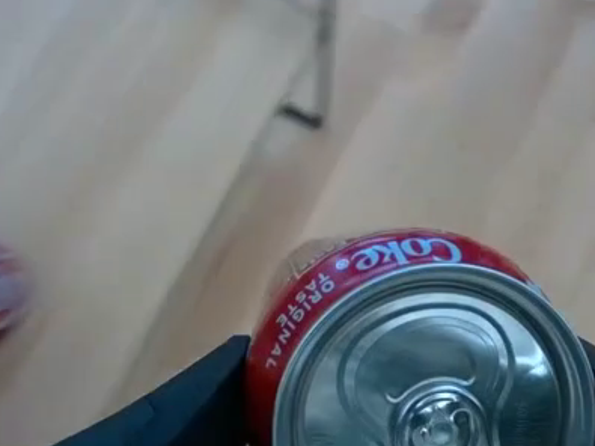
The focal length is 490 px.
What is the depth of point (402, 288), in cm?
7.8
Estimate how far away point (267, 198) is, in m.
0.43
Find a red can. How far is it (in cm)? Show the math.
Pixel: (419, 380)
Opposite edges: (246, 383), (594, 383)
Size in pixels = 594 - 246 = 348 px
Physical size ~ 5.8 cm
Depth = focal length * physical size / size in pixels = 490 * 5.8 / 348 = 8.2 cm
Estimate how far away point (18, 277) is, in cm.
25.7
